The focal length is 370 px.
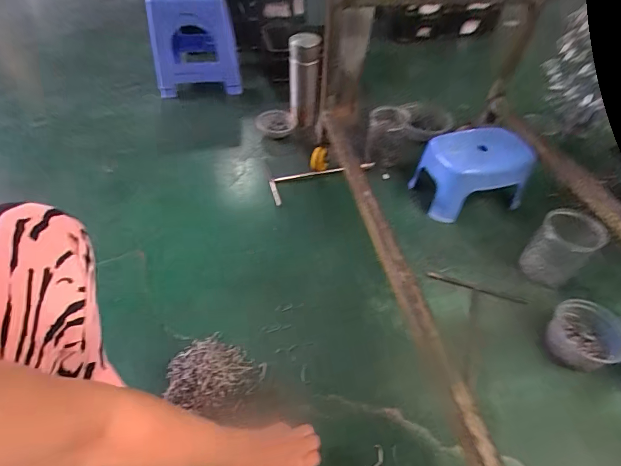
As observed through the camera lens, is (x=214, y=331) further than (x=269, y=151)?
No

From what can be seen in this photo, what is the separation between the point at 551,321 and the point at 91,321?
73.3cm

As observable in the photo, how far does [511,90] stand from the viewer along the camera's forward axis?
0.989 meters

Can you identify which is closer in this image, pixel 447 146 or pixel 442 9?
pixel 447 146

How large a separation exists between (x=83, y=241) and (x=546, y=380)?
2.436 feet

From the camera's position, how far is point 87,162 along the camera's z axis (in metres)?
1.047

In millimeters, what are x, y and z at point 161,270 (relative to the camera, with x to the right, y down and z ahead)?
(-325, 82, 797)

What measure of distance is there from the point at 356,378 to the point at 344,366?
2.9 cm

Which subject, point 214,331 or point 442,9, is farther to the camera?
point 442,9

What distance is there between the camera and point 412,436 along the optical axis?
570mm

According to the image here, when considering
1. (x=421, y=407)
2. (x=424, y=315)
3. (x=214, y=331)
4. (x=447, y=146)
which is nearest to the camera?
(x=424, y=315)

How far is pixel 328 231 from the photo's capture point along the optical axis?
0.834m

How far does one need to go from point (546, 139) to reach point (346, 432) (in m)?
0.945

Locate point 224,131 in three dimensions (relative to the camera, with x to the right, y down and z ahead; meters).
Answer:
(-0.281, -0.333, 1.201)

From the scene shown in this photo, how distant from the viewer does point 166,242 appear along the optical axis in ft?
2.812

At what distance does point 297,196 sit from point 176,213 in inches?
12.06

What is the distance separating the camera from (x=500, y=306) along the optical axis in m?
0.741

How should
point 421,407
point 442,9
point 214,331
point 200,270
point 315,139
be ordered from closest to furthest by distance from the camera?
point 421,407 → point 214,331 → point 200,270 → point 315,139 → point 442,9

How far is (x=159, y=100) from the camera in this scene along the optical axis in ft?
3.835

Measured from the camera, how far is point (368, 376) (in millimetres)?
638

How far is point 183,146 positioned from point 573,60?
958 millimetres

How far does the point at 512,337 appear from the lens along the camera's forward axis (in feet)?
2.260

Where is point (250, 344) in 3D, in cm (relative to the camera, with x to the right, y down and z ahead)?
(-10.7, 20.0, 65.8)
